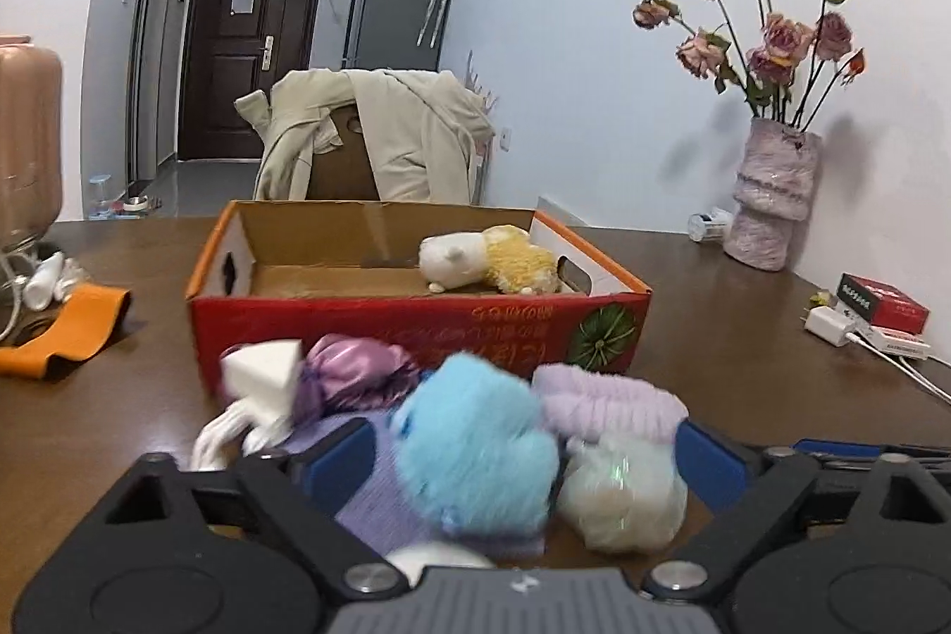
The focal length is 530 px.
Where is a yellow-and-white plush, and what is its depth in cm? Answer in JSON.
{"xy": [500, 255], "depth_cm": 49.8}
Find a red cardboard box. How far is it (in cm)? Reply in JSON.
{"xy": [308, 271], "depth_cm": 48.7}
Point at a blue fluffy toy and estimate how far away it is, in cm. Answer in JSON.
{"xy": [477, 465], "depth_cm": 21.0}
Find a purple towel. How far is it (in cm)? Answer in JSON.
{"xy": [379, 516], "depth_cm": 20.9}
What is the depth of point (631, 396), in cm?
30.7
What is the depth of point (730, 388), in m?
0.421
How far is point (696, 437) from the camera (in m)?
0.134
